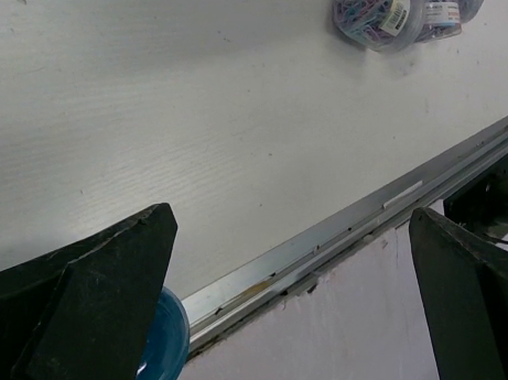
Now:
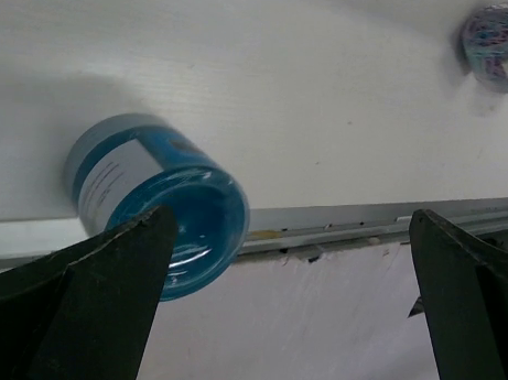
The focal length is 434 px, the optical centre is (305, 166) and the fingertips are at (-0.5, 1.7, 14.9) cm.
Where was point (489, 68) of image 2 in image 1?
[375, 36]
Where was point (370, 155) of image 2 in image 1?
[314, 168]
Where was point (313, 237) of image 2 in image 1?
[305, 267]
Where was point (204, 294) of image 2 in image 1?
[219, 375]
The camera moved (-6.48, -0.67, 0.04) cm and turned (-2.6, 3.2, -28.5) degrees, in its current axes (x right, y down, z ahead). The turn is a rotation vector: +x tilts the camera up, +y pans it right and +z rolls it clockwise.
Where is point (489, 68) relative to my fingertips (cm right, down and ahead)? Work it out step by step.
Same point in image 1: (375, 36)
Lens distortion: small
Corrected for the turn = (375, 36) rotated by (2.6, -3.2, 28.5) degrees = (410, 60)
Parallax in x = 410 - 489 = -79 px
Pixels from centre = 410 - 305 = 105 px
Depth = (focal length * move right - pixels from centre * move ahead) / parallax = (434 * (-6.48) - 105 * 0.04) / (-79) = (-2812.32 - 4.2) / (-79) = -2816.52 / (-79) = 35.7 cm
Right of the camera = (x - centre x) * depth / focal length = (489 - 305) * 35.7 / 434 = 15.1 cm
Down from the camera = (y - centre y) * depth / focal length = (68 - 166) * 35.7 / 434 = -8.1 cm
Offset = (right, down, depth) - fingertips = (15.1, -8.1, 35.7) - (-0.5, 1.7, 14.9) = (15.6, -9.8, 20.8) cm
Between the fingers? no
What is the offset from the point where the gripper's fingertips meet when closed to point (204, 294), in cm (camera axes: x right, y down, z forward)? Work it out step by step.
Same point in image 1: (219, 375)
Lens distortion: small
Corrected for the turn = (219, 375) rotated by (2.6, -3.2, 28.5) degrees = (111, 284)
Parallax in x = 111 - 204 = -93 px
Pixels from centre = 111 - 305 = -194 px
Depth = (focal length * move right - pixels from centre * move ahead) / parallax = (434 * (-6.48) - (-194) * 0.04) / (-93) = (-2812.32 - (-7.76)) / (-93) = -2804.56 / (-93) = 30.2 cm
Right of the camera ~ -7.1 cm
Down from the camera ~ 9.0 cm
Offset = (right, down, depth) - fingertips = (-7.1, 9.0, 30.2) - (-0.5, 1.7, 14.9) = (-6.6, 7.3, 15.3) cm
Between the fingers? no
